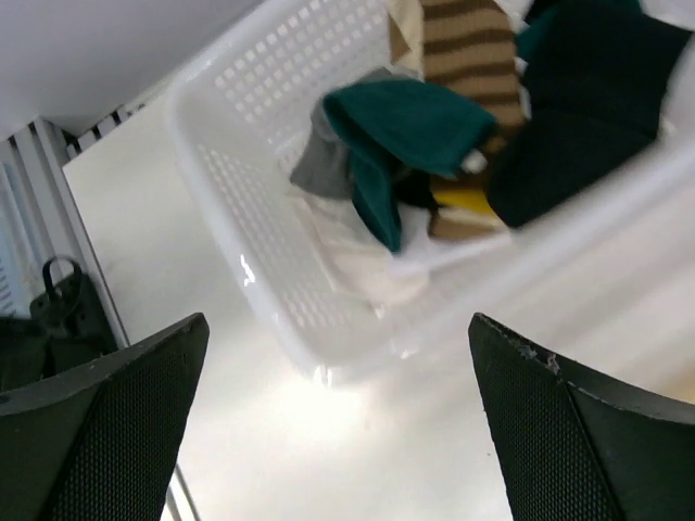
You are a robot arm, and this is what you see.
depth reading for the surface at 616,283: 312 mm
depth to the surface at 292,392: 356 mm
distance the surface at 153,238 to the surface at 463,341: 311 mm
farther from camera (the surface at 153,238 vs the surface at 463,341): the surface at 153,238
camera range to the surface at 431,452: 321 mm
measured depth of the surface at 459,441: 317 mm
